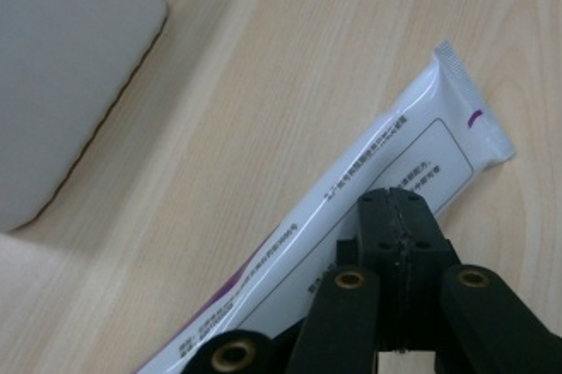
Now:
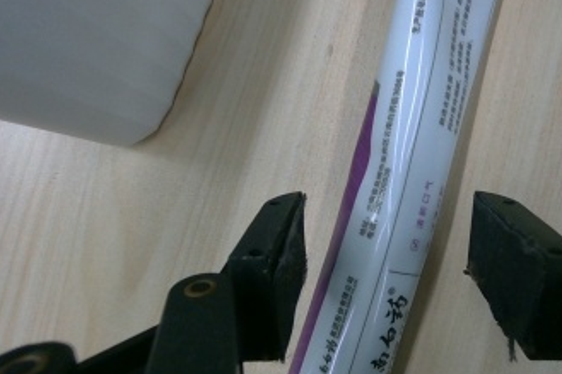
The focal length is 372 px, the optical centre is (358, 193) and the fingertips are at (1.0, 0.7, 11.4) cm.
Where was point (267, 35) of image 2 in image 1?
[141, 142]
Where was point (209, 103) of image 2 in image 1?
[84, 196]
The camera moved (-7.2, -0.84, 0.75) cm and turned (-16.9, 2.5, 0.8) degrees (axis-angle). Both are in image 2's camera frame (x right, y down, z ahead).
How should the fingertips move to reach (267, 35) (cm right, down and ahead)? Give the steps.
In image 1: (141, 142)
Lens distortion: small
With the camera's turn undone = (141, 142) rotated by (16.9, -2.5, -0.8) degrees = (96, 22)
Disparity in x = 96 - 267 = -171 px
Pixels from centre = 96 - 358 = -262 px
Depth = (focal length × move right - pixels from centre × move ahead) / disparity = (372 × (-7.2) - (-262) × 0.75) / (-171) = (-2678.4 - (-196.5)) / (-171) = -2481.9 / (-171) = 14.5 cm
Right of the camera = (x - centre x) × depth / focal length = (267 - 358) × 14.5 / 372 = -3.5 cm
Down from the camera = (y - centre y) × depth / focal length = (35 - 193) × 14.5 / 372 = -6.2 cm
From the fingertips = (right, down, depth) - fingertips = (-3.5, -6.2, 14.5) - (1.0, 0.7, 11.4) = (-4.5, -6.9, 3.1) cm
Is that point where the fingertips would close? no
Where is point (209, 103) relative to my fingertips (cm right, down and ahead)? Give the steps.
In image 1: (84, 196)
Lens distortion: small
With the camera's turn undone = (84, 196) rotated by (16.9, -2.5, -0.8) degrees = (45, 86)
Disparity in x = 45 - 209 = -164 px
Pixels from centre = 45 - 358 = -313 px
Depth = (focal length × move right - pixels from centre × move ahead) / disparity = (372 × (-7.2) - (-313) × 0.75) / (-164) = (-2678.4 - (-234.75)) / (-164) = -2443.65 / (-164) = 14.9 cm
Right of the camera = (x - centre x) × depth / focal length = (209 - 358) × 14.9 / 372 = -6.0 cm
Down from the camera = (y - centre y) × depth / focal length = (103 - 193) × 14.9 / 372 = -3.6 cm
From the fingertips = (right, down, depth) - fingertips = (-6.0, -3.6, 14.9) - (1.0, 0.7, 11.4) = (-7.0, -4.3, 3.5) cm
Is that point where the fingertips would close? no
